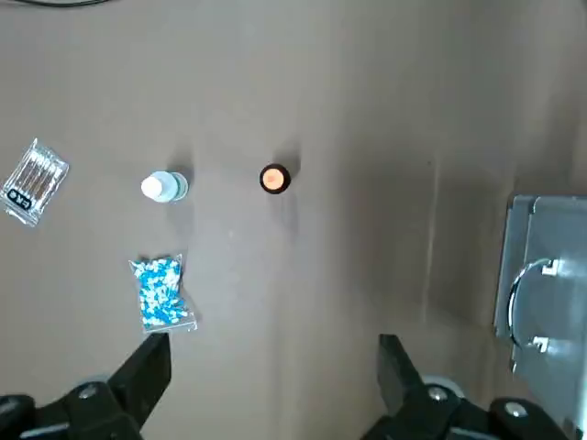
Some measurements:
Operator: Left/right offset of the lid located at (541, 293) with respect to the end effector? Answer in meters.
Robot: right 0.307 m
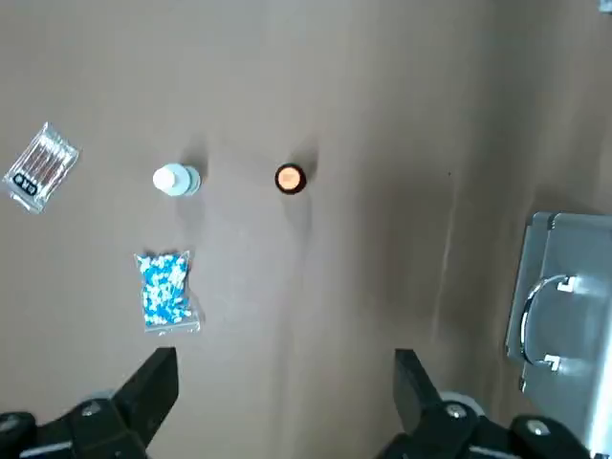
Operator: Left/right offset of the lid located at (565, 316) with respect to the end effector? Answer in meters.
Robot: right 0.302 m
